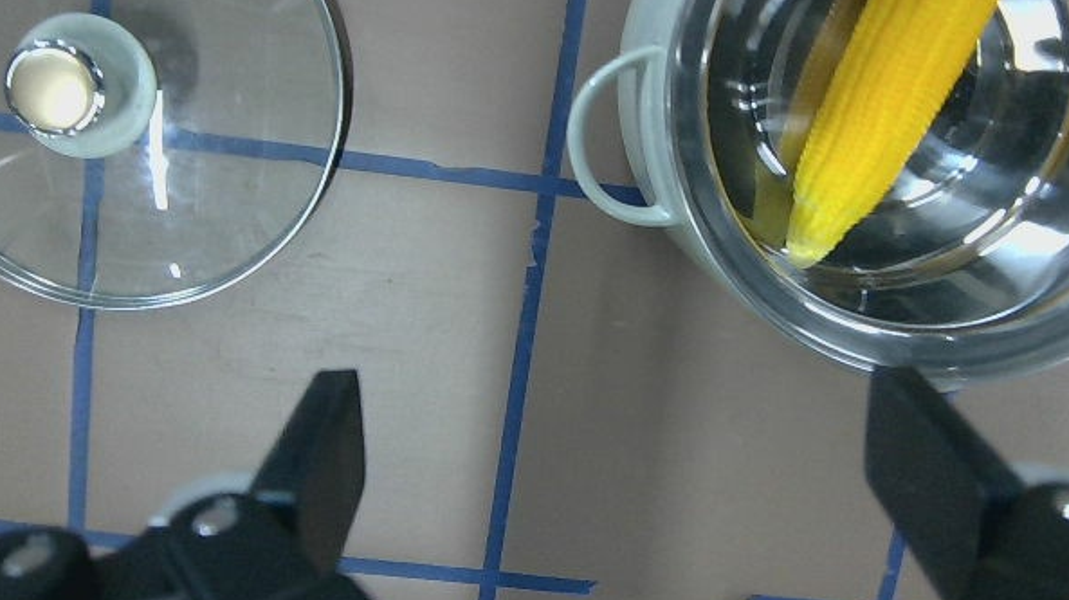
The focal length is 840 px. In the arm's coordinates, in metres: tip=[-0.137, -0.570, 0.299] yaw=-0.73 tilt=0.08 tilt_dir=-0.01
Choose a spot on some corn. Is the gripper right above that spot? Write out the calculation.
Corn: at (898, 65)
Going straight down, the gripper lands at: (552, 176)
Offset right in the image ≈ 0.148 m
Offset up in the image ≈ 0.057 m
Image right, in the arm's axes = (cos(yaw), sin(yaw)) = (cos(-0.73), sin(-0.73)) = (0.745, -0.667)
Image up, in the arm's axes = (-sin(yaw), cos(yaw)) = (0.667, 0.745)
Move = offset right × image right + offset up × image up = 0.148 × (0.745, -0.667) + 0.057 × (0.667, 0.745) = (0.148, -0.056) m
Goal = tip + move = (-0.137, -0.570) + (0.148, -0.056) = (0.011, -0.626) m
Distance to move = √(0.148² + (-0.056)²) = 0.158 m
Lined up (within 0.02 m)? 0.158 ≥ 0.02, so no
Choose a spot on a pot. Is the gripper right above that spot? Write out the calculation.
Pot: at (680, 31)
Going straight down, the gripper lands at: (552, 176)
Offset right in the image ≈ 0.042 m
Offset up in the image ≈ 0.071 m
Image right, in the arm's axes = (cos(yaw), sin(yaw)) = (cos(-0.73), sin(-0.73)) = (0.745, -0.667)
Image up, in the arm's axes = (-sin(yaw), cos(yaw)) = (0.667, 0.745)
Move = offset right × image right + offset up × image up = 0.042 × (0.745, -0.667) + 0.071 × (0.667, 0.745) = (0.079, 0.025) m
Goal = tip + move = (-0.137, -0.570) + (0.079, 0.025) = (-0.058, -0.545) m
Distance to move = √(0.079² + 0.025²) = 0.083 m
Lined up (within 0.02 m)? 0.083 ≥ 0.02, so no
